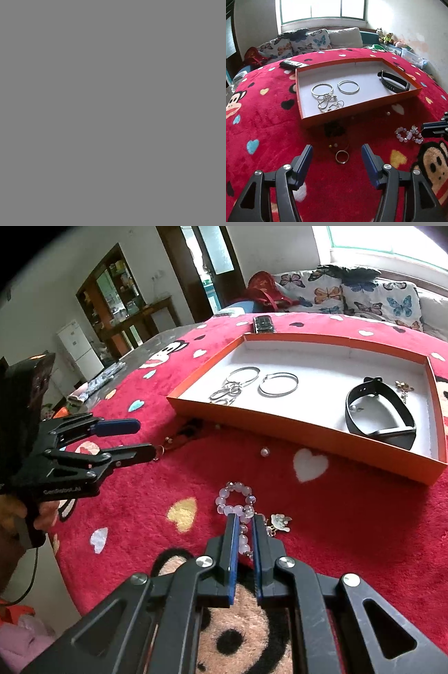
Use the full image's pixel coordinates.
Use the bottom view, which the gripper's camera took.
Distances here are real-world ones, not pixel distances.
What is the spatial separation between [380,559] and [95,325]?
532.1 cm

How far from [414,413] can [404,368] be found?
0.300 feet

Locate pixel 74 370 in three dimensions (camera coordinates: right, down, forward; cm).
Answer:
(-321.4, -173.9, 347.0)

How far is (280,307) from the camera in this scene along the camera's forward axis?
4.216 ft

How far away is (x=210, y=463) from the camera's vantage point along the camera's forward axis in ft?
0.642

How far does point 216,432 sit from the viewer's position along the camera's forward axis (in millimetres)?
222

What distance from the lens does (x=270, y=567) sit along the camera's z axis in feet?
0.229

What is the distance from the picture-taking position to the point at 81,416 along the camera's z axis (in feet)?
0.695

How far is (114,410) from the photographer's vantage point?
36.5cm

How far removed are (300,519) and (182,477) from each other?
0.113 m

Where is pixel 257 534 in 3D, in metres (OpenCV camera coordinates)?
(0.015, 0.039, 0.093)

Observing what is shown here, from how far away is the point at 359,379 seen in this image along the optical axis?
0.671ft

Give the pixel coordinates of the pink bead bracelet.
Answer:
[234, 499]

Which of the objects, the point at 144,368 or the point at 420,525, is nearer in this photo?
the point at 420,525

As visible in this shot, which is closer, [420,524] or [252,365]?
[420,524]

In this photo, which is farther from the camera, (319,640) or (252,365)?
(252,365)

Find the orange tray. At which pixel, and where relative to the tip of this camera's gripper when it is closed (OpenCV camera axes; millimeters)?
(312,429), offset (53, -61, 24)

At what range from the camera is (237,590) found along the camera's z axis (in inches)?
4.59

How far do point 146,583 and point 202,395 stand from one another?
25.5 cm
